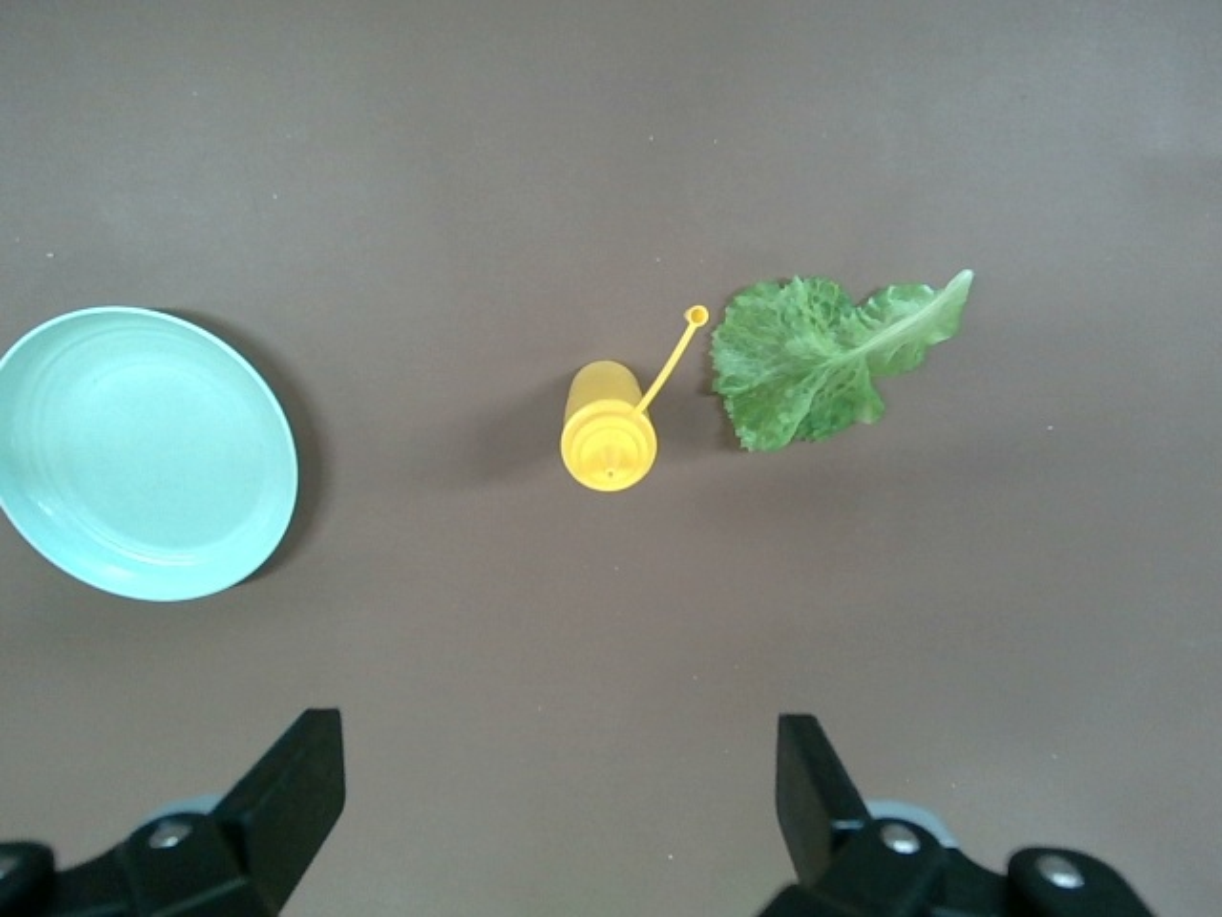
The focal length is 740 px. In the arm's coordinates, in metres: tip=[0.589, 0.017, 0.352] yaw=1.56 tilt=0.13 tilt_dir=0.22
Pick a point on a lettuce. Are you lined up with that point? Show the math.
Lettuce: pixel (799, 354)
Going straight down, the gripper lands at: (576, 481)
Offset right in the picture ≈ 0.144 m
Offset up in the picture ≈ 0.049 m
Picture right, in the arm's axes = (cos(yaw), sin(yaw)) = (cos(1.56), sin(1.56)) = (0.011, 1.000)
Picture up, in the arm's axes = (-sin(yaw), cos(yaw)) = (-1.000, 0.011)
Move = offset right · picture right + offset up · picture up = 0.144 · (0.011, 1.000) + 0.049 · (-1.000, 0.011) = (-0.047, 0.145) m
Target = tip + move = (0.589, 0.017) + (-0.047, 0.145) = (0.542, 0.162) m
Distance to move = √((-0.047)² + 0.145²) = 0.152 m
Lined up (within 0.02 m)? 0.152 ≥ 0.02, so no
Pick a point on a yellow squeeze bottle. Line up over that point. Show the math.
Yellow squeeze bottle: pixel (608, 440)
Going straight down, the gripper lands at: (576, 481)
Offset right in the picture ≈ 0.016 m
Offset up in the picture ≈ 0.021 m
Picture right, in the arm's axes = (cos(yaw), sin(yaw)) = (cos(1.56), sin(1.56)) = (0.011, 1.000)
Picture up, in the arm's axes = (-sin(yaw), cos(yaw)) = (-1.000, 0.011)
Move = offset right · picture right + offset up · picture up = 0.016 · (0.011, 1.000) + 0.021 · (-1.000, 0.011) = (-0.021, 0.016) m
Target = tip + move = (0.589, 0.017) + (-0.021, 0.016) = (0.568, 0.033) m
Distance to move = √((-0.021)² + 0.016²) = 0.026 m
Lined up before the move (within 0.02 m)? 0.026 ≥ 0.02, so no
